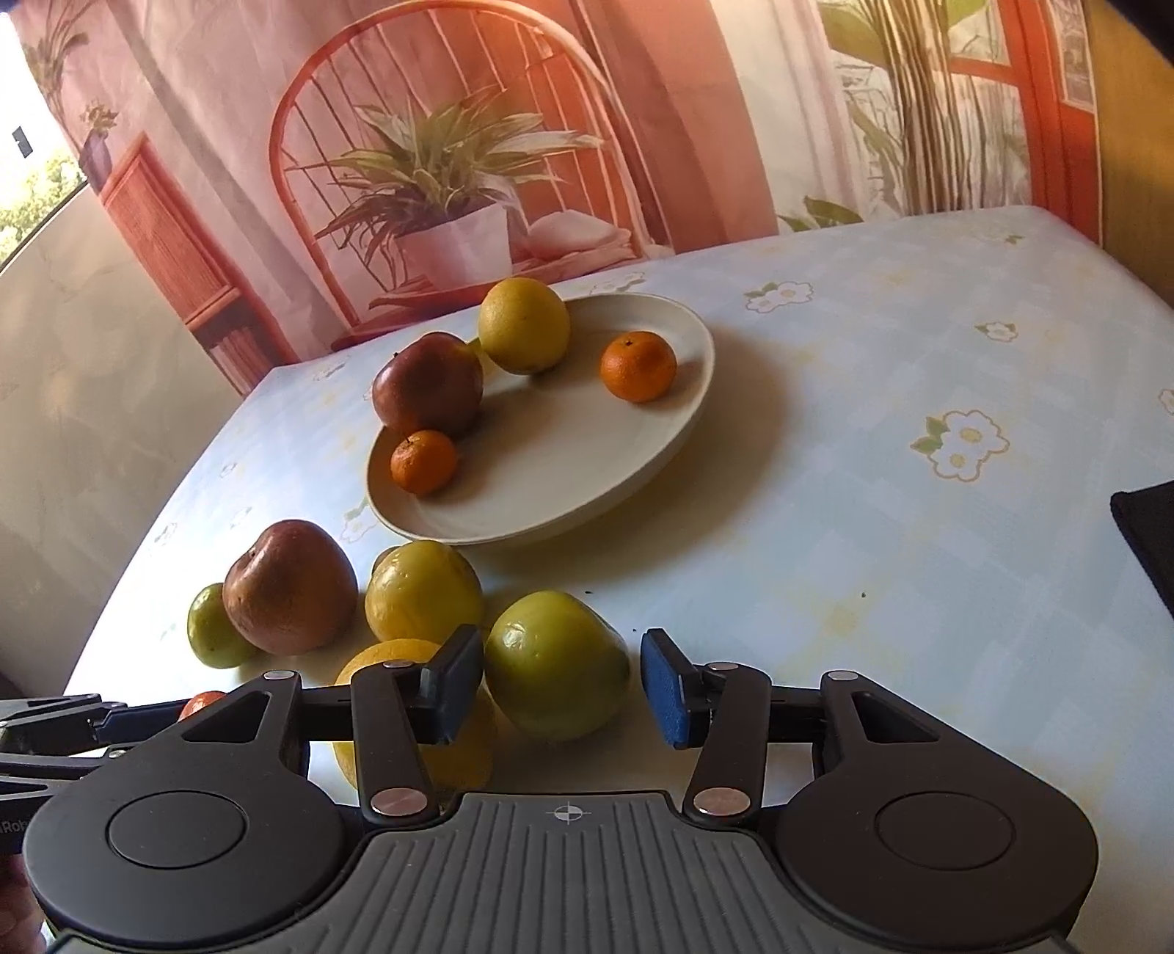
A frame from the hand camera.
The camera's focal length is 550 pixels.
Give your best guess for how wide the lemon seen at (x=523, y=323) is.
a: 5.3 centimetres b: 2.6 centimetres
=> a
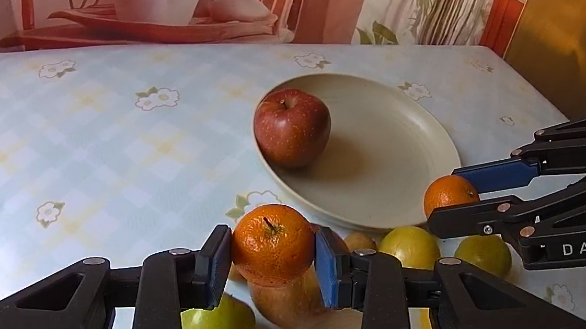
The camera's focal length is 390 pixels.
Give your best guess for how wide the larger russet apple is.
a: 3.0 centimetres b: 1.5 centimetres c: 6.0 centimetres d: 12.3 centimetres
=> c
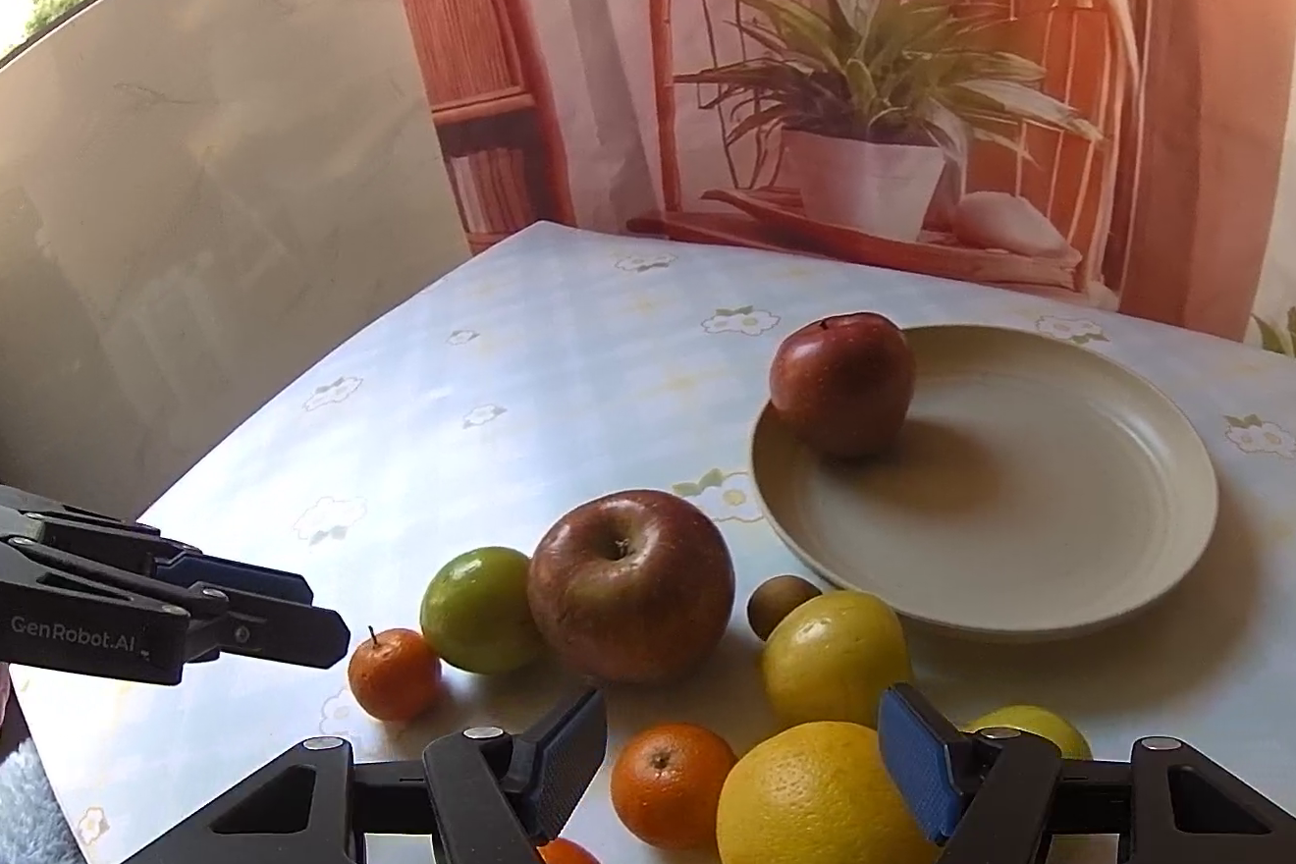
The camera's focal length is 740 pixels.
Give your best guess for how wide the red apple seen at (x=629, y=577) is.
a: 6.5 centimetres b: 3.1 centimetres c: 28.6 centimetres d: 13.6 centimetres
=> a
